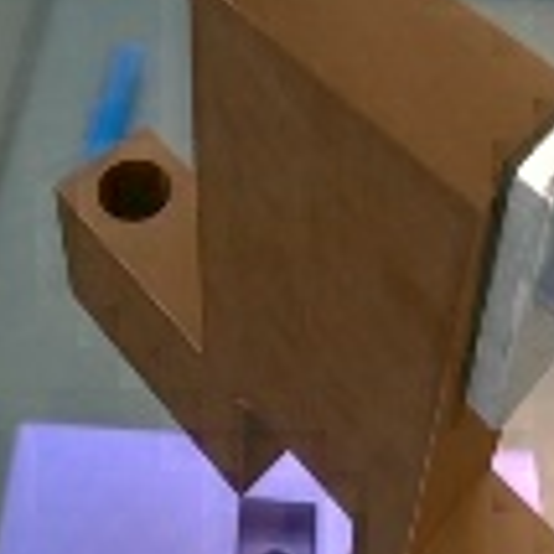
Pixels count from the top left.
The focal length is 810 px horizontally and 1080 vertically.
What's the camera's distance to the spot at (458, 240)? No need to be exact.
Around 12cm
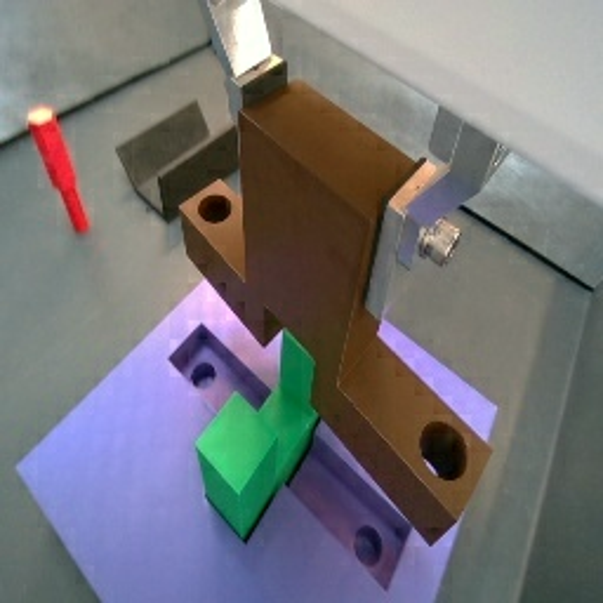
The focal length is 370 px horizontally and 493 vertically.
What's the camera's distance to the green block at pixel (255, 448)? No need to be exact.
Around 18cm
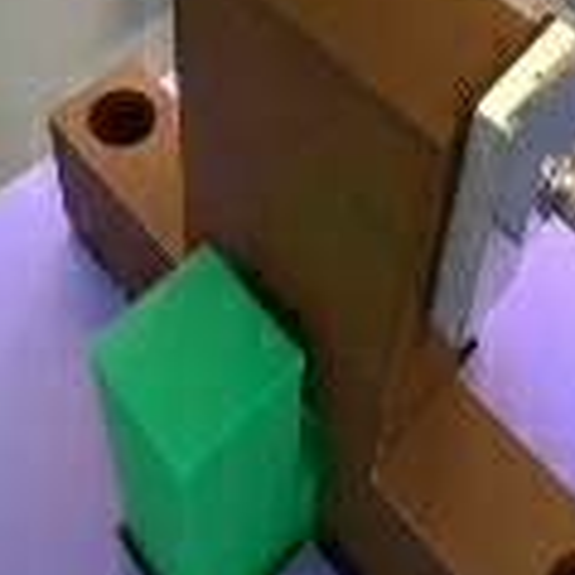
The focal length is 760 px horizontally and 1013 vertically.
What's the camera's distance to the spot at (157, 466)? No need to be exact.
Around 14cm
